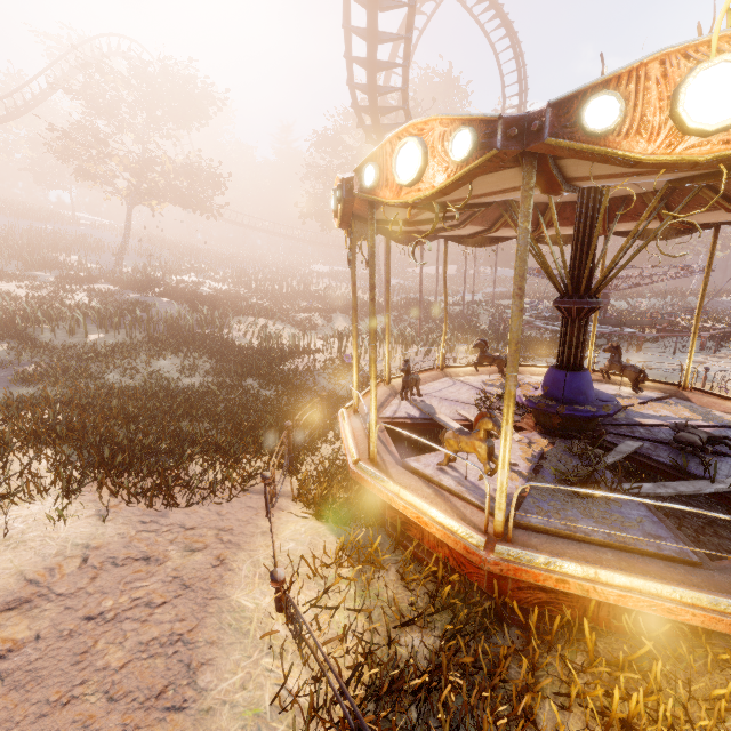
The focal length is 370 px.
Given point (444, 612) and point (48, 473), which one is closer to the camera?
point (444, 612)

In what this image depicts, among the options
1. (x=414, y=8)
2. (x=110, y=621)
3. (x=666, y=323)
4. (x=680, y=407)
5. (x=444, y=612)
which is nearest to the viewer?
(x=110, y=621)

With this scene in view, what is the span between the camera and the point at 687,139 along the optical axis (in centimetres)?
223

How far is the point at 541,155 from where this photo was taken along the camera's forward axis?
2.84 metres

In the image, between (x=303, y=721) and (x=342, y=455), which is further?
(x=342, y=455)

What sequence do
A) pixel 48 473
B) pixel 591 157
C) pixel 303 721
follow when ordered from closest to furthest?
pixel 591 157 < pixel 303 721 < pixel 48 473

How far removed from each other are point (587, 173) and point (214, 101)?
33.9m

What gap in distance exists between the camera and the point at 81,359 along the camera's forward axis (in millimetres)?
11453

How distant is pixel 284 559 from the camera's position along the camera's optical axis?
4543mm

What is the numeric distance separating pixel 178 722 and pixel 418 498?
105 inches

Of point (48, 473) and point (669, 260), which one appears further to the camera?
point (669, 260)

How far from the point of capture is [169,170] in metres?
26.1

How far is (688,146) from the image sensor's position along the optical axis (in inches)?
87.9

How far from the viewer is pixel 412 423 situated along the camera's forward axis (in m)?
6.74

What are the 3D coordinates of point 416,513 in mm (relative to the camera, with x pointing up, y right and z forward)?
(-1620, 557, 4004)

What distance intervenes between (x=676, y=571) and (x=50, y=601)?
575cm

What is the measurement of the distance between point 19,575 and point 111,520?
1091 mm

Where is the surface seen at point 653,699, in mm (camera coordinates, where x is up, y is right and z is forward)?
(-2608, 2252, 2854)

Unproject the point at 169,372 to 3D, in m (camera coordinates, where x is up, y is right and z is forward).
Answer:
(-0.25, -6.49, 12.11)

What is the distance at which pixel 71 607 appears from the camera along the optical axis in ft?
11.4

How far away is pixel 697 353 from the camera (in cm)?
1783

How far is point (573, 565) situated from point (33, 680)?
4396 mm

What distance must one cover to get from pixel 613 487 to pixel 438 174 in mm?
4199
